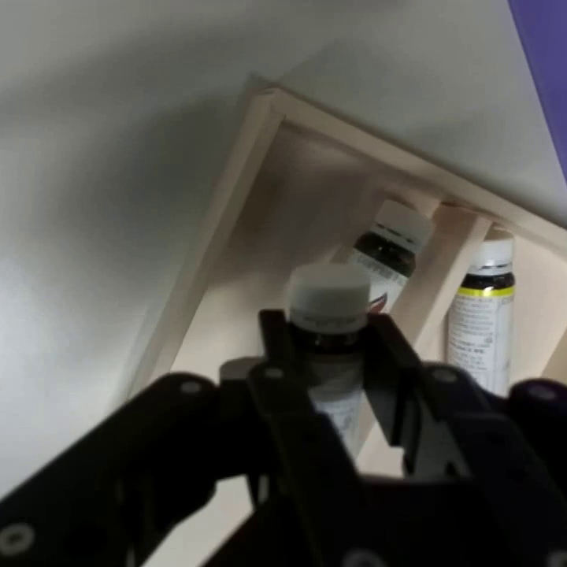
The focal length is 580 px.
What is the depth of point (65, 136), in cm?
19.9
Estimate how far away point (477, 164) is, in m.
0.234
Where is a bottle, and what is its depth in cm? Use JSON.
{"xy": [387, 246], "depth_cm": 21.4}
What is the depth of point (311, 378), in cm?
15.5
